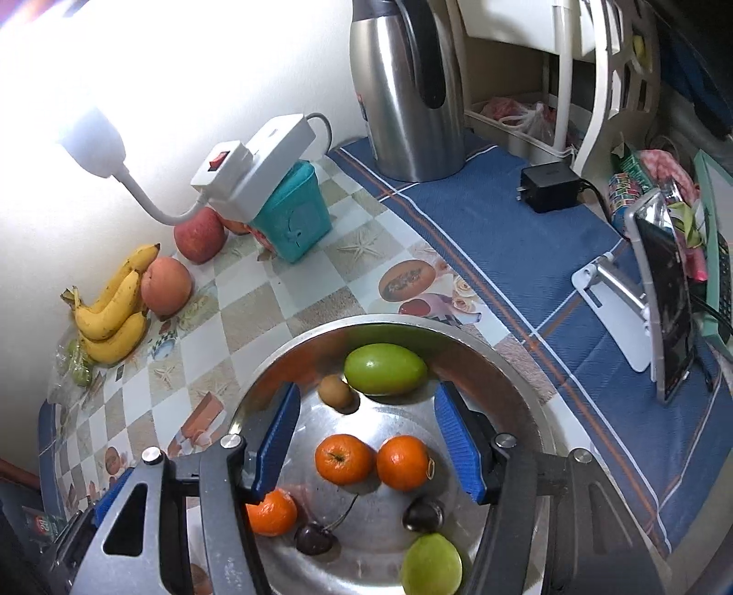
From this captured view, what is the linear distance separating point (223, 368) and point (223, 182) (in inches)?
6.82

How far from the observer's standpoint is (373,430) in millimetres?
196

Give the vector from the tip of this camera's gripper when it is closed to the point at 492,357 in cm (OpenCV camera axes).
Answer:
(8.2, -0.9, 3.9)

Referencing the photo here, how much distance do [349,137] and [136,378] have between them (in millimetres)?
492

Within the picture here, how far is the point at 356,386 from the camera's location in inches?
7.60

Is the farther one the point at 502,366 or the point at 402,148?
the point at 402,148

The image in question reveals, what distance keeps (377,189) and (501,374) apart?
26.5 centimetres

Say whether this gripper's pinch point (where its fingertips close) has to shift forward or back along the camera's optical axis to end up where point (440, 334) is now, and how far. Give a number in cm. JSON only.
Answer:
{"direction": "forward", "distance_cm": 5.6}

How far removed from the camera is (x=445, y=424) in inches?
3.74

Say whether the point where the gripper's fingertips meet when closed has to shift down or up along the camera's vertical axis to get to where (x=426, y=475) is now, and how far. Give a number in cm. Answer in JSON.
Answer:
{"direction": "down", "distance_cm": 6.2}

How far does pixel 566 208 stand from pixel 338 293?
281mm

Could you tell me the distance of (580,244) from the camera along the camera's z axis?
225 mm

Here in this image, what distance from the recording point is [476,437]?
0.07 m

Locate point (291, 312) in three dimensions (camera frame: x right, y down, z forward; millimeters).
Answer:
(-70, -2, 262)

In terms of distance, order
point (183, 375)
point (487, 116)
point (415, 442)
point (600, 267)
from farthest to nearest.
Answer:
point (487, 116) → point (183, 375) → point (600, 267) → point (415, 442)

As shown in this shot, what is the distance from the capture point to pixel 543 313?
20.4 cm

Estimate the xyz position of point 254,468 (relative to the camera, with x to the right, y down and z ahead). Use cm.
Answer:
(-3.1, 4.4, 6.7)

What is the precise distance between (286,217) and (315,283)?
71 mm

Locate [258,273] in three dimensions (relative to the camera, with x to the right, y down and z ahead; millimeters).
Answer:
(-121, -47, 301)

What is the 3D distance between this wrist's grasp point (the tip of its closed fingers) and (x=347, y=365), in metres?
0.07

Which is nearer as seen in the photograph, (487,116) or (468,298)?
(468,298)

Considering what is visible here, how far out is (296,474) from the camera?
190 millimetres

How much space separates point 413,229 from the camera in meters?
0.28

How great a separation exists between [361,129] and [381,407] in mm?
438

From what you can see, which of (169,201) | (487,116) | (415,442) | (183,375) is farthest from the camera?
(487,116)

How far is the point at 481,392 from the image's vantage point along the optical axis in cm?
17.8

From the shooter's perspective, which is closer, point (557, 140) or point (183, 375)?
point (183, 375)
